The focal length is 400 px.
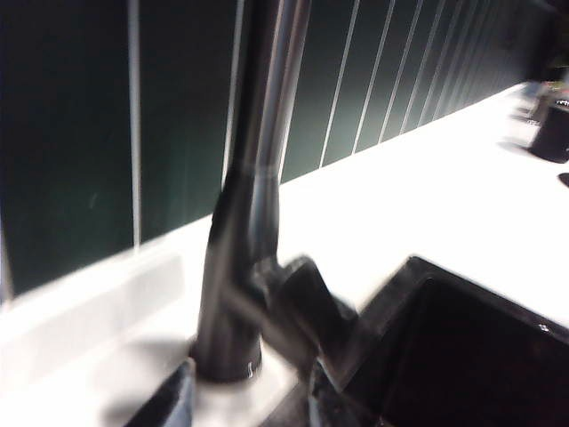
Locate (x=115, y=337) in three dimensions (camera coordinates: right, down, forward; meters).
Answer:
(-0.114, 0.079, 0.262)

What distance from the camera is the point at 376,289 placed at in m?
0.370

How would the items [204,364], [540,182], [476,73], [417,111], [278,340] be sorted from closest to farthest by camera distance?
1. [278,340]
2. [204,364]
3. [417,111]
4. [540,182]
5. [476,73]

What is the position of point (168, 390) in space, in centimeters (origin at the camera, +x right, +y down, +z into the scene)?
(-2.5, 3.6, 8.3)

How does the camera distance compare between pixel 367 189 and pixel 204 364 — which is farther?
pixel 367 189

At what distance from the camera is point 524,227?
542 millimetres

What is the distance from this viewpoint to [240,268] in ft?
0.694

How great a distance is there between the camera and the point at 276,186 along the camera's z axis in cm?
20.6

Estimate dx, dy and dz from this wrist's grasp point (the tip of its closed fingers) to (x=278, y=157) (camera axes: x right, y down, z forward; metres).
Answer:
(0.003, -0.066, 0.103)

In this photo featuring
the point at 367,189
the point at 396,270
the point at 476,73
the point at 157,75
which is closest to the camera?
the point at 157,75

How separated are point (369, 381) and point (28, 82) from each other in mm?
321

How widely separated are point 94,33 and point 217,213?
0.101m

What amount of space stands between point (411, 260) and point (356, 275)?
0.066 m

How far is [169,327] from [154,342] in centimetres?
1.4

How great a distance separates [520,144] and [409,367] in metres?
0.693

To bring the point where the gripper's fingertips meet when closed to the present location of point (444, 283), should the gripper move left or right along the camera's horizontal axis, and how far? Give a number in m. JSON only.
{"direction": "right", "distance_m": 0.156}

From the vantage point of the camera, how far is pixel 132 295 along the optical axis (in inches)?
10.33

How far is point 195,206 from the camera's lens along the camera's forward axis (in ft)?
0.959

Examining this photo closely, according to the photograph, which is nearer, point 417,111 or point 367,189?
point 367,189

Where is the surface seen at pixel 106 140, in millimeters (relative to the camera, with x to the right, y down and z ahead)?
(-97, -39, 212)

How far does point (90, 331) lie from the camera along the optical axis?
0.246 meters

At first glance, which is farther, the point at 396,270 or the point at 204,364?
the point at 396,270

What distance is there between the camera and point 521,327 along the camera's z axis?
1.188ft

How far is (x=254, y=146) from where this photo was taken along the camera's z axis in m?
0.188

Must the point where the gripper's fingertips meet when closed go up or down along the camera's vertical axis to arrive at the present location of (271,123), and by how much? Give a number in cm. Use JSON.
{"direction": "up", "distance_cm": 8.0}

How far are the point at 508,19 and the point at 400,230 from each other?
2.117 ft

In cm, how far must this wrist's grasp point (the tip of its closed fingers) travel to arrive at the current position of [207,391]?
17.3
